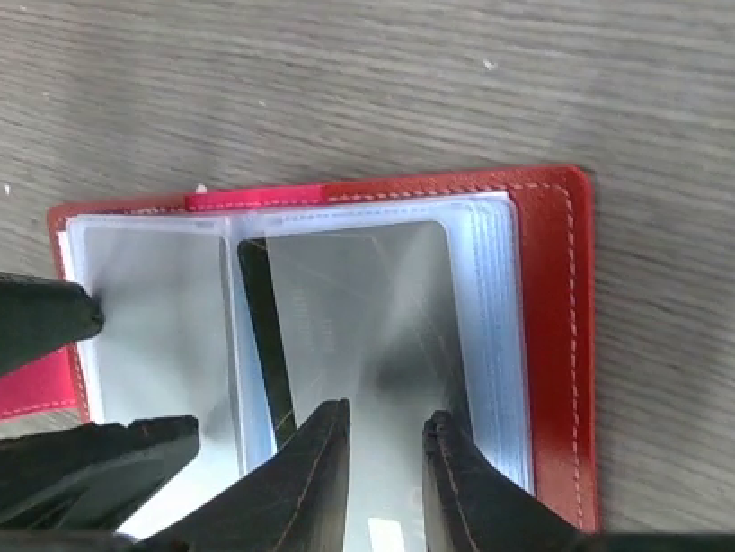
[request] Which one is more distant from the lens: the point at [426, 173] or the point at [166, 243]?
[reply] the point at [166, 243]
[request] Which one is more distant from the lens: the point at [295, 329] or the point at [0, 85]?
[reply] the point at [0, 85]
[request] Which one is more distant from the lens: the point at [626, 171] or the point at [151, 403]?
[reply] the point at [151, 403]
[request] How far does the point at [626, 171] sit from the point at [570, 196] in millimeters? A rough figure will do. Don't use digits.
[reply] eleven millimetres
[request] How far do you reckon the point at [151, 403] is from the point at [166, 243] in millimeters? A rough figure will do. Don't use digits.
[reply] forty-seven millimetres
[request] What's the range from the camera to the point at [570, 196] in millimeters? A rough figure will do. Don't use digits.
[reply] one hundred thirty-two millimetres
